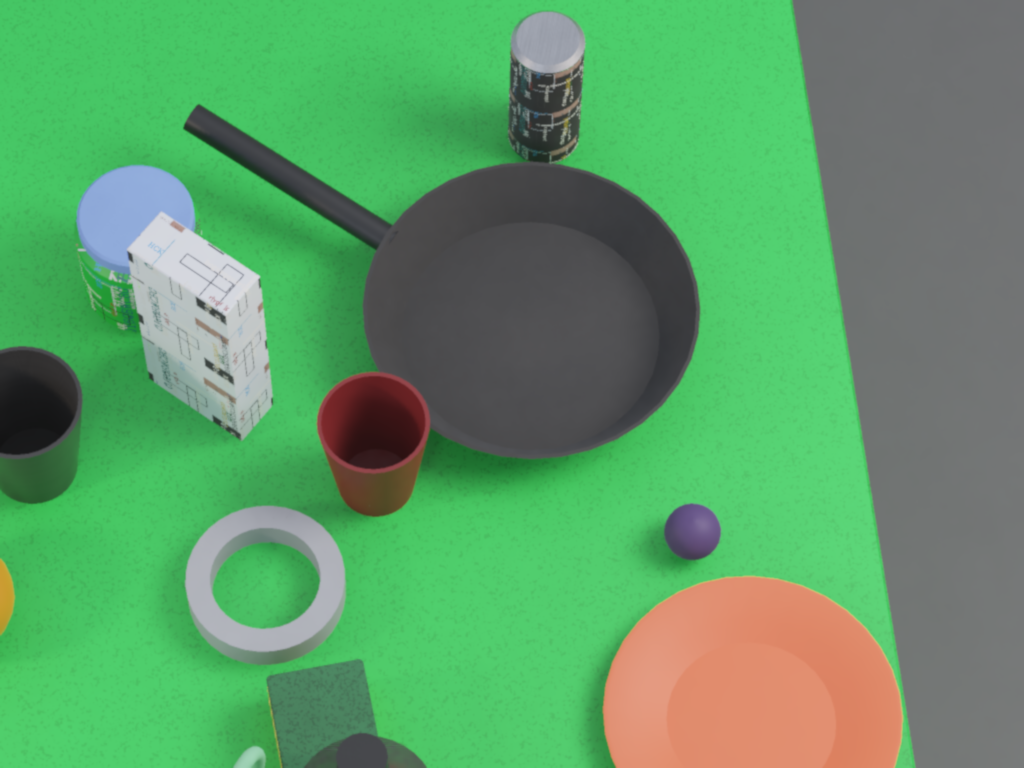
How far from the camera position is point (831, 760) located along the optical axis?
228.3cm

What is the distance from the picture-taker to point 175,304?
226.7 centimetres

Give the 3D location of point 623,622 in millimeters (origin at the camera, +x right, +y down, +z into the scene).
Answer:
(77, 165, 2333)

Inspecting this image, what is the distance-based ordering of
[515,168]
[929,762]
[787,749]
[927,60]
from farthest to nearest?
[927,60], [929,762], [515,168], [787,749]

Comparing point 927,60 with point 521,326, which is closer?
point 521,326

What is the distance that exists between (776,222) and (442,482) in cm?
32.4

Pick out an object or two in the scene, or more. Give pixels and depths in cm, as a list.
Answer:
- pan [512, 298]: 244.4 cm
- cup [374, 440]: 237.7 cm

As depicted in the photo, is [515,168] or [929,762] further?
[929,762]

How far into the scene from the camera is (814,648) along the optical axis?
2317 millimetres

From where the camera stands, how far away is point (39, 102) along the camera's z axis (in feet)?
8.263

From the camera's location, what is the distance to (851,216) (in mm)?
3316

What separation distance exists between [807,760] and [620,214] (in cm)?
42.9

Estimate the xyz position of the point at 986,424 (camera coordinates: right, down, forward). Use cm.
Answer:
(45.2, 3.9, 321.4)

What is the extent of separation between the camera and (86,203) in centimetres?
236.6

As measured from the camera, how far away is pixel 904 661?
3.101 m

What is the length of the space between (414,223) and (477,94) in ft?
0.473

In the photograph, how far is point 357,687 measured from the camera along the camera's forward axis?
2264 mm

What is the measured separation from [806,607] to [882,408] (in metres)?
0.918
